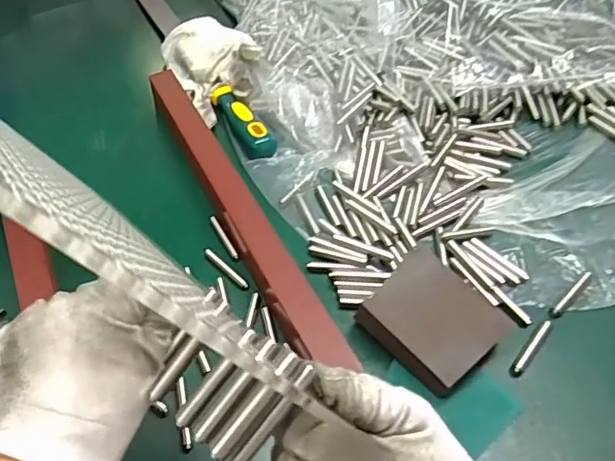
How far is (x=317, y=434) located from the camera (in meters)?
0.216

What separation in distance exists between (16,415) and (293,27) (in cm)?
50.0

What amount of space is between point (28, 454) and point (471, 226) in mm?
388

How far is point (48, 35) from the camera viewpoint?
0.714 m

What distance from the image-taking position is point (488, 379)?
0.411 m

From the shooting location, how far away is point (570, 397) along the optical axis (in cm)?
41.3

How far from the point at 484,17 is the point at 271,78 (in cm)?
24.2

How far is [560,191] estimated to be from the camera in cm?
52.7

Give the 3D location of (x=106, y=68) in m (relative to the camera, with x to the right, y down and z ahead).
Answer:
(-0.253, -0.204, 0.654)

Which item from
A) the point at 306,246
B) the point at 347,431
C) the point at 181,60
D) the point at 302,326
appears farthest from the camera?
the point at 181,60

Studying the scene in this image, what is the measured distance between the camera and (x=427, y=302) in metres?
0.407

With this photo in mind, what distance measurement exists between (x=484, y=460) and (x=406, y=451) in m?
0.168

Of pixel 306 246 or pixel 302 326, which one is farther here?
pixel 306 246

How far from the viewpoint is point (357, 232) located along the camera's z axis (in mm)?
477

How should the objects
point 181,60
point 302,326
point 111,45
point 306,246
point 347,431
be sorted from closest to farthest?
point 347,431
point 302,326
point 306,246
point 181,60
point 111,45

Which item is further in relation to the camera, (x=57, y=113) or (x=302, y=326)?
(x=57, y=113)

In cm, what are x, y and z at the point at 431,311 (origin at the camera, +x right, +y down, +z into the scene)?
(8.0, 5.4, 40.5)

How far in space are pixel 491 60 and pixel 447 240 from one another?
0.228 m

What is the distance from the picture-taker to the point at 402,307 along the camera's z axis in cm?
40.1

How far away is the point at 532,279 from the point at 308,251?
0.170 meters

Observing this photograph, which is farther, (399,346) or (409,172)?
(409,172)

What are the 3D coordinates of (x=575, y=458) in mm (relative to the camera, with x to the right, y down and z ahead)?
(158, 138, 386)

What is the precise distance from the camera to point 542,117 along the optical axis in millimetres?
587
